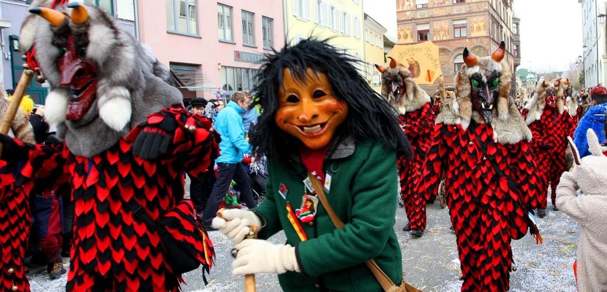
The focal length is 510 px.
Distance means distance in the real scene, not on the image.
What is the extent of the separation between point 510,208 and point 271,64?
2614mm

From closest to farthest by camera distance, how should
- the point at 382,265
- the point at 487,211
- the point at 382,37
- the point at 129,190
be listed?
the point at 382,265 → the point at 129,190 → the point at 487,211 → the point at 382,37

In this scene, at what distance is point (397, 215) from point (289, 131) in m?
5.92

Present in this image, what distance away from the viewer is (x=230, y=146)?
7137 mm

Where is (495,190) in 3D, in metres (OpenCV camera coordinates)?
(1.49, 0.35, 4.00)

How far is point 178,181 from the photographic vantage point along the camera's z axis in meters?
2.85

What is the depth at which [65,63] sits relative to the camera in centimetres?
254

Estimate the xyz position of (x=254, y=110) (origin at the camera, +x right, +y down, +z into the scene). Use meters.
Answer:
(-0.90, -0.65, 9.42)

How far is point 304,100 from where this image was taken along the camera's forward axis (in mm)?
2084

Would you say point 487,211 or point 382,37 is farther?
point 382,37

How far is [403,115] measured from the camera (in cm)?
704

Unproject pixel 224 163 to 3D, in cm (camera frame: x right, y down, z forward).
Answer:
(-110, 24, 713)

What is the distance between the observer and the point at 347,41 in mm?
30500

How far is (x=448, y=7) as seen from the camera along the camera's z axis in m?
41.9

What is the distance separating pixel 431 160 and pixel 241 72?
16875mm

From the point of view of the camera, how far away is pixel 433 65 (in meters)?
13.7

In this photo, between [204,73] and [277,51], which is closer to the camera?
[277,51]

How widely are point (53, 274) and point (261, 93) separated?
4017mm

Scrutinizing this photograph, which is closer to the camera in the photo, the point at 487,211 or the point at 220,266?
the point at 487,211

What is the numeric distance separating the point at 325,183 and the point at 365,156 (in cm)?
20

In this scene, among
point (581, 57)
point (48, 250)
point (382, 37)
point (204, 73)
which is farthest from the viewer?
point (581, 57)

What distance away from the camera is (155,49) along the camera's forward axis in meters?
16.2

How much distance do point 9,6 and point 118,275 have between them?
39.6 ft
